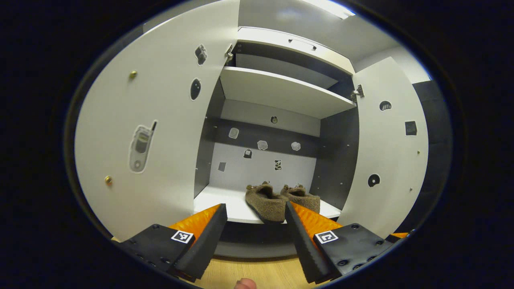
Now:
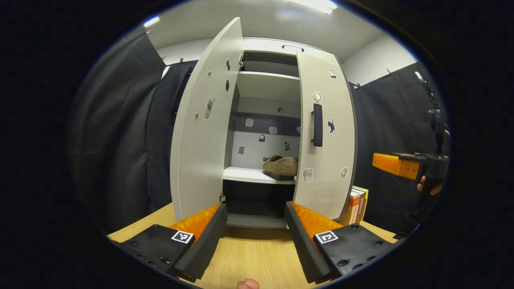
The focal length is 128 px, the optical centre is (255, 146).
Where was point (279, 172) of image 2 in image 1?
[266, 216]
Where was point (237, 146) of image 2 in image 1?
[216, 161]
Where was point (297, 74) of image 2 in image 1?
[301, 77]
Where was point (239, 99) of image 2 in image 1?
[224, 101]
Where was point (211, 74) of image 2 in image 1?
[147, 73]
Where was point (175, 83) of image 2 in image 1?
hidden
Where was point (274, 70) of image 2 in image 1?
[273, 69]
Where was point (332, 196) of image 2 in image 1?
hidden
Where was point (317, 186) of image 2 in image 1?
hidden
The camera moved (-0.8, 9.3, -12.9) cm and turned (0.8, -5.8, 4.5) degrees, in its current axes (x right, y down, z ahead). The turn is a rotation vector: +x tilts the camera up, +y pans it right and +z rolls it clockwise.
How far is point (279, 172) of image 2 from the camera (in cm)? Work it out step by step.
Match in image 1: (266, 216)
Lens distortion: too large to triangulate
Estimated depth ≈ 37.7 cm
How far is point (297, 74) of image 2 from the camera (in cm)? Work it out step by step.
Match in image 1: (301, 77)
Lens distortion: too large to triangulate
Estimated depth ≈ 56.5 cm
